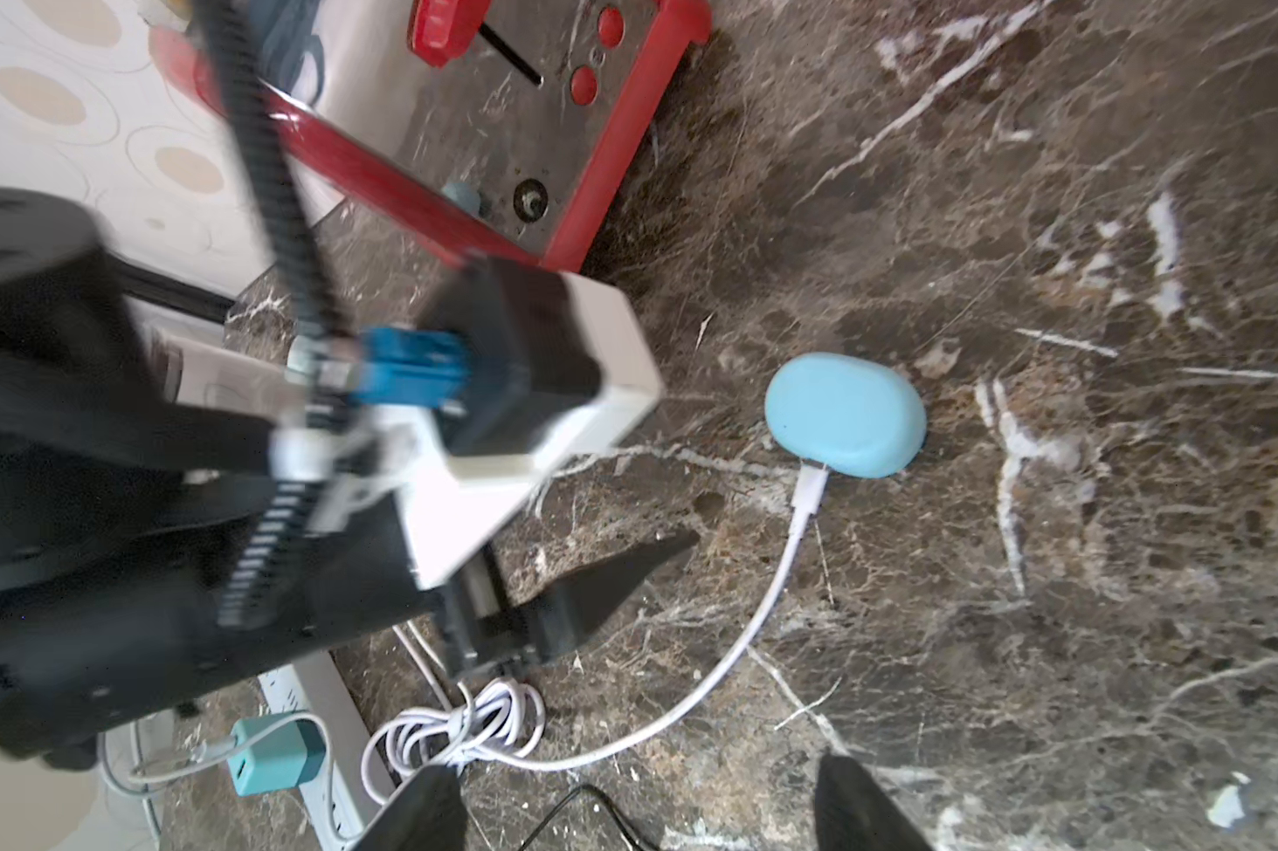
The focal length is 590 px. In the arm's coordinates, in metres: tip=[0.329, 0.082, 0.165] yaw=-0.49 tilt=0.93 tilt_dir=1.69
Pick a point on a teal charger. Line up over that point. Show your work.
Teal charger: at (275, 755)
Going straight down, the gripper lands at: (900, 698)
Error right in the image ≈ -0.358 m
Error up in the image ≈ -0.054 m
Image right, in the arm's axes = (cos(yaw), sin(yaw)) = (cos(-0.49), sin(-0.49)) = (0.882, -0.471)
Image up, in the arm's axes = (-sin(yaw), cos(yaw)) = (0.471, 0.882)
Move = error right * image right + error up * image up = -0.358 * (0.882, -0.471) + (-0.054) * (0.471, 0.882) = (-0.341, 0.121) m
New position = tip + move = (0.329, 0.082) + (-0.341, 0.121) = (-0.012, 0.203) m
Length of the move = sqrt((-0.341)^2 + 0.121^2) = 0.362 m
Lined up to begin with (within 0.02 m)? 0.362 >= 0.02, so no
